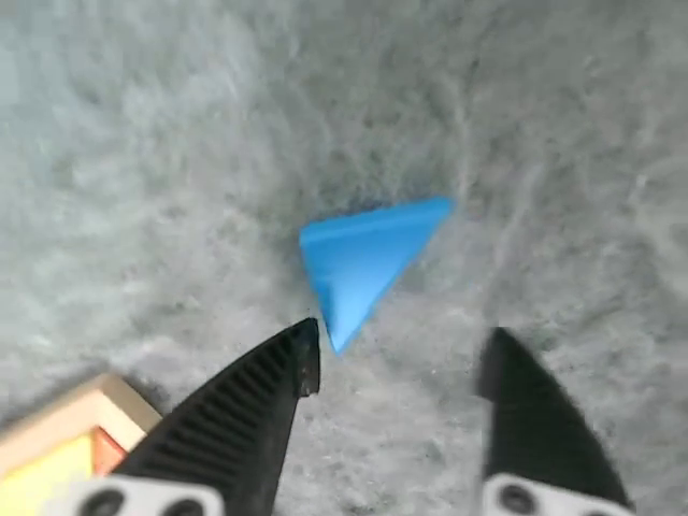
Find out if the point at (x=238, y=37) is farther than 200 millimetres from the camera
Nope.

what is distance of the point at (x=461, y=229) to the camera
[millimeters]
Approx. 123 millimetres.

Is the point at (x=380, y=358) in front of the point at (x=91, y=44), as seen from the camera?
Nope.

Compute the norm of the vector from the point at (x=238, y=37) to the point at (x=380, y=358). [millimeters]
Approx. 92 millimetres.

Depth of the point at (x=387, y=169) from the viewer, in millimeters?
Approx. 117 millimetres.

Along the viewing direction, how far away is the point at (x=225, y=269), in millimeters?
Approx. 131 millimetres.

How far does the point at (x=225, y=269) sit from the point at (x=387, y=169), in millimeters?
Approx. 51 millimetres.

